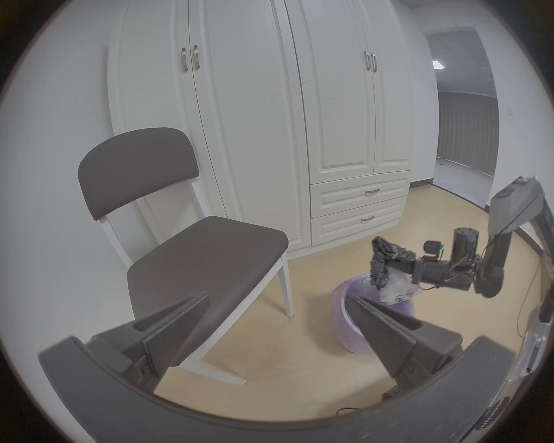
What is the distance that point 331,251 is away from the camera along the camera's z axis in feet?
2.985

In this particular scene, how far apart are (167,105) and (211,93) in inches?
6.82

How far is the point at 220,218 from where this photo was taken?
1.708 feet

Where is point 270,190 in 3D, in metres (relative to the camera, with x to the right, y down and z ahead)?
(-0.028, -0.141, 0.652)

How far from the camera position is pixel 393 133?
0.628 meters

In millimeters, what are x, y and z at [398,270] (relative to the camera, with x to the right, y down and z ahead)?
(281, 112, 277)

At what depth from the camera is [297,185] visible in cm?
66.6

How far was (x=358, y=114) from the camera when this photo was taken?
1.822 feet

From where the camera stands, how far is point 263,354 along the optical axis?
457mm

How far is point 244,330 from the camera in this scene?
550 millimetres

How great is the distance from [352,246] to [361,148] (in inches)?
23.53

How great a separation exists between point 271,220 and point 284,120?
17.62 inches

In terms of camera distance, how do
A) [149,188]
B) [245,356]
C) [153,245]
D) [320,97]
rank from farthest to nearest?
[153,245] > [320,97] > [245,356] > [149,188]

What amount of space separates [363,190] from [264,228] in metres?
0.645

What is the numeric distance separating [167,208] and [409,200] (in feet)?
6.898

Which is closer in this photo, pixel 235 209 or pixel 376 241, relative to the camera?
pixel 376 241

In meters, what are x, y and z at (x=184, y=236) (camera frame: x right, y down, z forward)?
(-0.298, 0.048, 0.436)

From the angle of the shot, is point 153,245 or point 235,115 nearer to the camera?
point 235,115

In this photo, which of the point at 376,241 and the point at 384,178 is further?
the point at 384,178

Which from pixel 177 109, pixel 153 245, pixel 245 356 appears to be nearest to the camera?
pixel 177 109

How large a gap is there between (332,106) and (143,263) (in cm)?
89.8

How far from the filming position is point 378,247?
307 millimetres

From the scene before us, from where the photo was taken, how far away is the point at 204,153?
20.30 inches
